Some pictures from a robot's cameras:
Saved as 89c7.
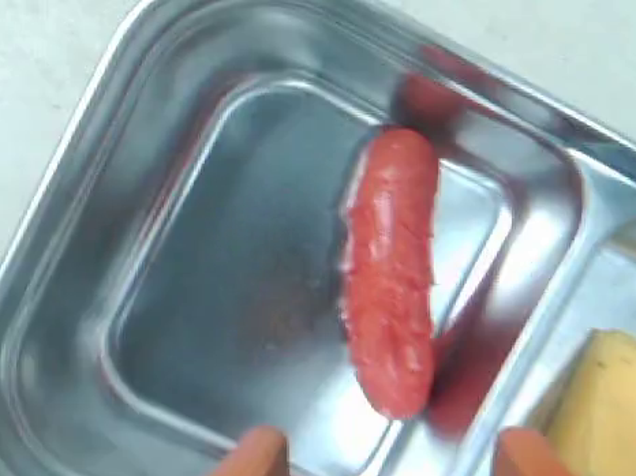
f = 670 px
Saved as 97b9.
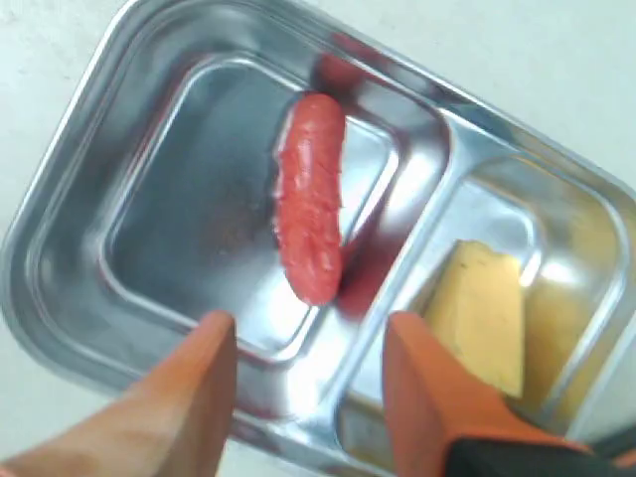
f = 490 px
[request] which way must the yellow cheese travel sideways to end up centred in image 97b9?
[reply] left
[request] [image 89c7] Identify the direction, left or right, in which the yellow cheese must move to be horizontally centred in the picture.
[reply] left
